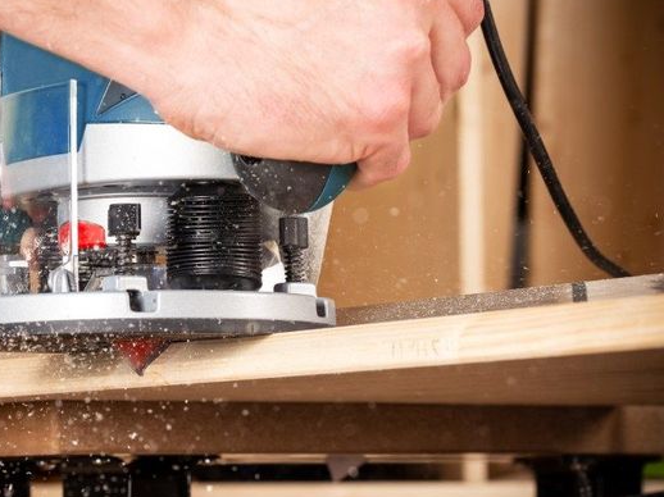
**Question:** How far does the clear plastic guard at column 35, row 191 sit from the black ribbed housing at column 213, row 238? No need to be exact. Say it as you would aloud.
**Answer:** Eight centimetres

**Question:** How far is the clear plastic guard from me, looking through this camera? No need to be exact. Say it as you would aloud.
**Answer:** Ninety centimetres

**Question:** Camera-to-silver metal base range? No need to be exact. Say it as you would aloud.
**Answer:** Eighty-four centimetres

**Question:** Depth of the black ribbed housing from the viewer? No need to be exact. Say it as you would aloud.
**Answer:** Eighty-seven centimetres

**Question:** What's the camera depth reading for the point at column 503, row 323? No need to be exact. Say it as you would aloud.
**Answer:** Seventy-seven centimetres

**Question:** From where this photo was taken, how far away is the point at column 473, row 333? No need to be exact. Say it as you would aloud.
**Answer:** Seventy-eight centimetres

